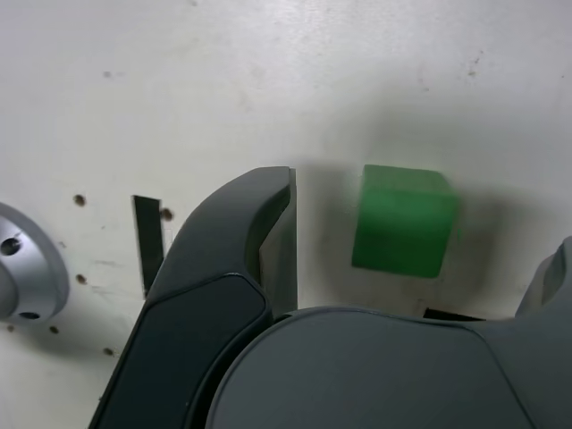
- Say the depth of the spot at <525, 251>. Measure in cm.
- 18.6 cm
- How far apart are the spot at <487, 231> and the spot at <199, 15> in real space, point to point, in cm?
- 18.8 cm
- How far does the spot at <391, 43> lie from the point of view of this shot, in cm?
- 16.1 cm
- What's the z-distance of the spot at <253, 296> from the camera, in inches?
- 2.9 in
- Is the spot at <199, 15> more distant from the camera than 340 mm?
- no
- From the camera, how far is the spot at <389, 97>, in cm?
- 17.1 cm
